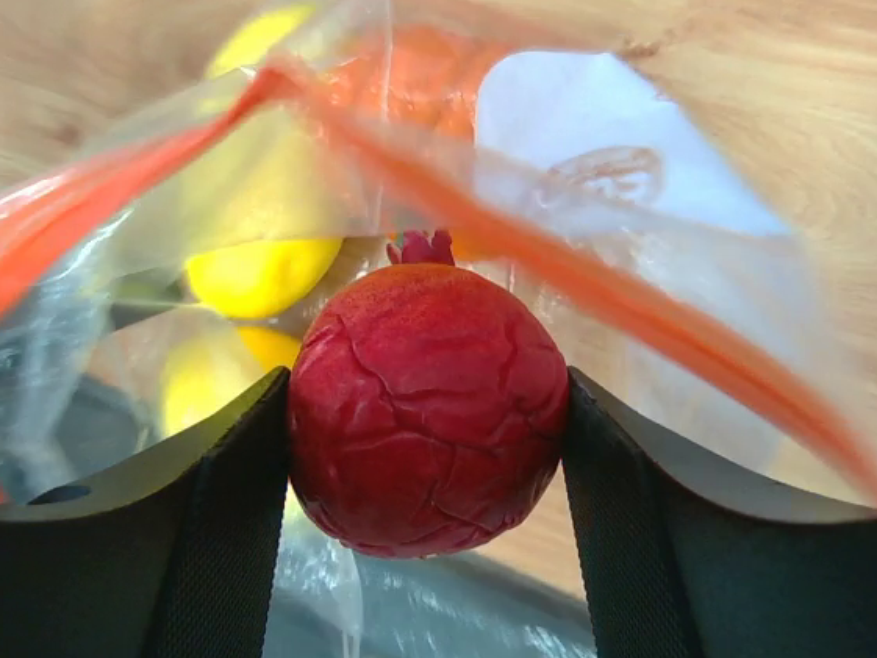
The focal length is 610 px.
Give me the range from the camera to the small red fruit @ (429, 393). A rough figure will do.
about 0.11 m
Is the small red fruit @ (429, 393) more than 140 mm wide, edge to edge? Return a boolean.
false
